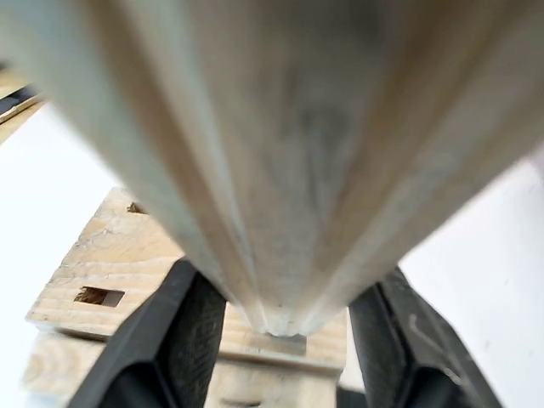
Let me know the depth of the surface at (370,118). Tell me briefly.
Roughly 33 millimetres from the viewpoint.
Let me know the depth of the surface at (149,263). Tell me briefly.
Roughly 144 millimetres from the viewpoint.
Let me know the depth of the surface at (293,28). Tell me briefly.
Roughly 28 millimetres from the viewpoint.
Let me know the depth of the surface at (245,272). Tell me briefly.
Roughly 62 millimetres from the viewpoint.
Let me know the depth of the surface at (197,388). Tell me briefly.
Roughly 68 millimetres from the viewpoint.
